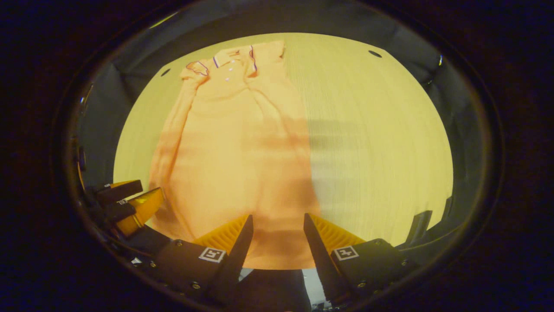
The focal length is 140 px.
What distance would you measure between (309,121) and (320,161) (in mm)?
69

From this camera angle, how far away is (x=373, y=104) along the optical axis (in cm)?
19.2

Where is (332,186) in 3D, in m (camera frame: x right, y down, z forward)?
(0.072, 0.039, 0.168)

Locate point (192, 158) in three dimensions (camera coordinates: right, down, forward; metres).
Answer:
(-0.128, -0.001, 0.181)

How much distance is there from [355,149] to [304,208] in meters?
0.12

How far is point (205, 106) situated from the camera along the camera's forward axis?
20.5cm

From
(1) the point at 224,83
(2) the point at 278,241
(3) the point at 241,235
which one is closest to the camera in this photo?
(3) the point at 241,235

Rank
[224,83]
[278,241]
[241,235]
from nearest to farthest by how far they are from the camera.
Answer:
1. [241,235]
2. [278,241]
3. [224,83]

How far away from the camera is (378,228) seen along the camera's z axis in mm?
145

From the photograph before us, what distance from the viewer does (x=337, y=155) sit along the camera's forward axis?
6.97 inches

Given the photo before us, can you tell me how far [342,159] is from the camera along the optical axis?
175 mm

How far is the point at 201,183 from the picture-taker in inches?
6.76

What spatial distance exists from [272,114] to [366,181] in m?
0.17

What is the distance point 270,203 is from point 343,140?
13.9 cm

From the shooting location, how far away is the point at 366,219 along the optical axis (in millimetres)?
151

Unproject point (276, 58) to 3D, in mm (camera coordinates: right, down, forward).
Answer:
(-2, -265, 240)

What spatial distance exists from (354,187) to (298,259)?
0.14 metres

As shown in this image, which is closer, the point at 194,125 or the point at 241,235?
the point at 241,235

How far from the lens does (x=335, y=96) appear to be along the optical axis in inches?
7.88

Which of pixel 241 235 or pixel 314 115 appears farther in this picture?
pixel 314 115

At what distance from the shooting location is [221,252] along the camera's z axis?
6.5 centimetres

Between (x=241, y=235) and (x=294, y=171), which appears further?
(x=294, y=171)

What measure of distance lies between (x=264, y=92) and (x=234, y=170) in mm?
145
